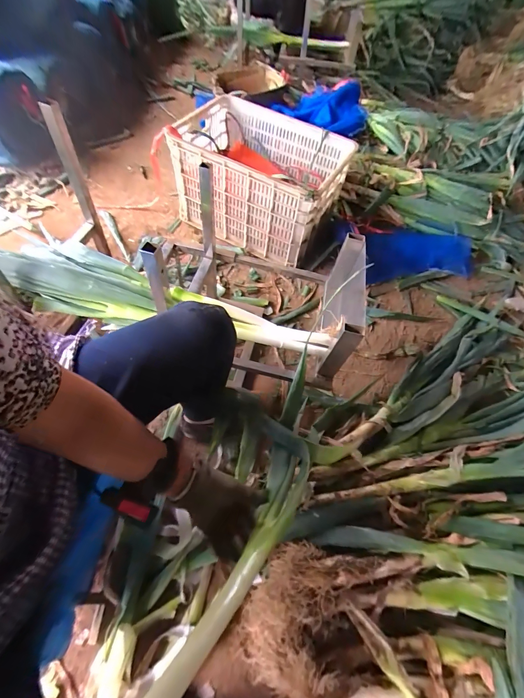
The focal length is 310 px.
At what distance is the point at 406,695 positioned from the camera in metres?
0.491

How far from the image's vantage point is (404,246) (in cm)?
119.0

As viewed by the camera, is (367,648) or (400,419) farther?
(400,419)

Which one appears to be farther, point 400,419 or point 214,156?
point 214,156

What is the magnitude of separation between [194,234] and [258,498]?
3.227 ft

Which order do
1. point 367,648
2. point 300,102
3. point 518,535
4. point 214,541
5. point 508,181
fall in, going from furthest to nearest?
point 300,102 → point 508,181 → point 518,535 → point 367,648 → point 214,541

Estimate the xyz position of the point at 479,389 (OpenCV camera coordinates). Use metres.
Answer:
(0.609, 0.112, 0.882)

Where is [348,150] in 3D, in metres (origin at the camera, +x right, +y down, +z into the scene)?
(0.272, -0.627, 0.993)

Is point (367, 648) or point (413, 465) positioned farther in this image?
point (413, 465)

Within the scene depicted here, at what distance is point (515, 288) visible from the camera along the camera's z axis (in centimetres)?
110.8

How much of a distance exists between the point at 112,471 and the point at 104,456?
0.034m

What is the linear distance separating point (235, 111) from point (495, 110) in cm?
144.8

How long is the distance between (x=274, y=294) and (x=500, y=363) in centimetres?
71.4

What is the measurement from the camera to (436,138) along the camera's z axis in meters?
1.214

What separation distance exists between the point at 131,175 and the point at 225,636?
1.529 meters

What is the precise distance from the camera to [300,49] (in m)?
1.856

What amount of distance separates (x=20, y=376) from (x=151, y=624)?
0.572m

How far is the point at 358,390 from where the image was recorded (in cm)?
86.5

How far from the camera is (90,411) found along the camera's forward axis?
1.092 ft

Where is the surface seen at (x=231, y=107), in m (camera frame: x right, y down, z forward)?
(-0.105, -0.841, 1.097)

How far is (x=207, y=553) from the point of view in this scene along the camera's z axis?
61.7 cm

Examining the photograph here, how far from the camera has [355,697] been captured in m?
0.483

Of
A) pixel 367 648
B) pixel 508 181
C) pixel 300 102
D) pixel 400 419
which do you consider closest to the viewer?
pixel 367 648
